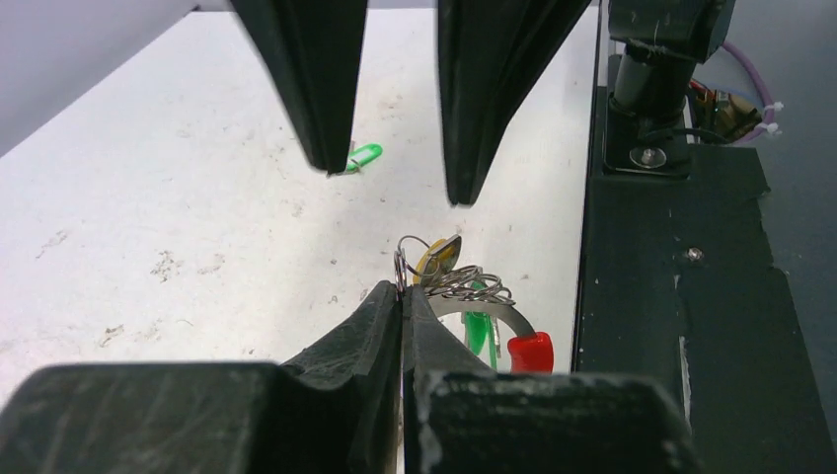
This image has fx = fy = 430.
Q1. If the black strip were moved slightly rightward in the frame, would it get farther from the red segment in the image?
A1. yes

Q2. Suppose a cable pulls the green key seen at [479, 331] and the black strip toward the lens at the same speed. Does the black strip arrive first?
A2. no

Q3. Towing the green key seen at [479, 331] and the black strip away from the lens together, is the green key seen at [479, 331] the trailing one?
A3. yes

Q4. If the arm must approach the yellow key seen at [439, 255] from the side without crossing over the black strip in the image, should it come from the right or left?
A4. left

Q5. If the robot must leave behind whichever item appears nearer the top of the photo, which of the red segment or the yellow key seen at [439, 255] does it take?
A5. the red segment

